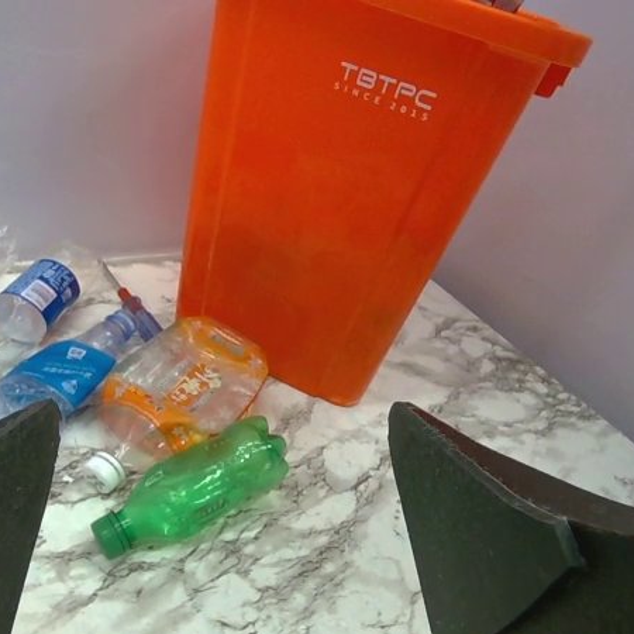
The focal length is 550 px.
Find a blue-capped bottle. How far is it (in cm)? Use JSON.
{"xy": [7, 327], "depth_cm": 52.4}
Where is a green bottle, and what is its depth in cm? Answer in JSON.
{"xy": [204, 482], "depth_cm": 41.3}
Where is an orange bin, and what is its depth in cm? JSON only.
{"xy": [358, 123], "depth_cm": 43.2}
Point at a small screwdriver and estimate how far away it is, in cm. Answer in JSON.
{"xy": [126, 295], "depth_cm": 63.9}
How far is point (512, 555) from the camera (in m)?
0.081
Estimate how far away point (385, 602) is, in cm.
42.9
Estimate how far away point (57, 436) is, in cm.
14.8
